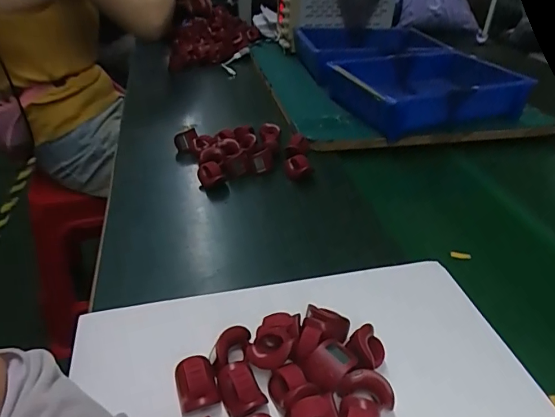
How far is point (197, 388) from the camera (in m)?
0.328
